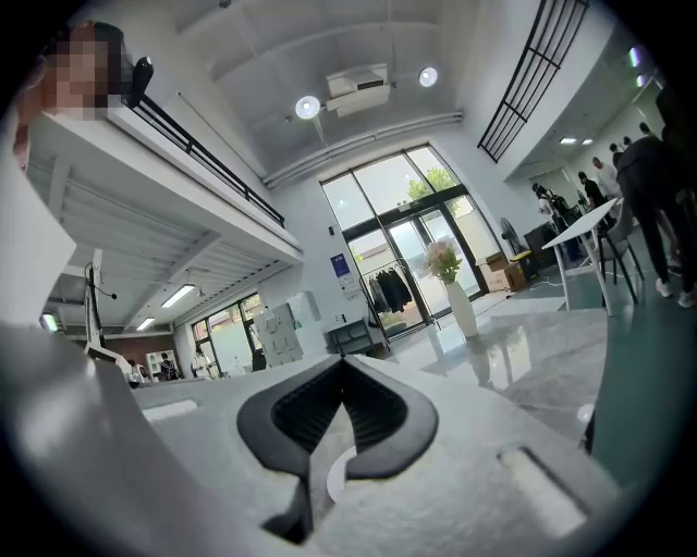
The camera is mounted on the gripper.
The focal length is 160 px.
Q: Which sits in front relative to the camera, the spot at pixel [384, 282] or the spot at pixel [220, 353]?
A: Out of the spot at pixel [384, 282] and the spot at pixel [220, 353], closest to the camera is the spot at pixel [384, 282].
Q: The spot at pixel [384, 282] is how far from the spot at pixel [466, 155]?
A: The direct distance between the spot at pixel [466, 155] and the spot at pixel [384, 282] works out to 14.3 feet.
Q: Which has the larger distance to the camera, the spot at pixel [494, 227] or the spot at pixel [412, 143]?
A: Of the spot at pixel [494, 227] and the spot at pixel [412, 143], the one with the larger depth is the spot at pixel [412, 143].
Q: Estimate, in the real 3D scene, the distance from the spot at pixel [379, 213] to the spot at pixel [412, 143].
A: Measured point to point, the spot at pixel [379, 213] and the spot at pixel [412, 143] are 8.5 feet apart.
Q: Between the spot at pixel [220, 353] and the spot at pixel [494, 227], how far is it?
A: In the real scene, the spot at pixel [494, 227] and the spot at pixel [220, 353] are separated by 28.1 feet, point to point.
Q: At what distance from the camera does the spot at pixel [317, 297] appear?
A: Measured from the camera, the spot at pixel [317, 297] is 11.8 feet away.
Q: Is the separation between the spot at pixel [379, 213] and the camera under 7.9 feet?
A: no
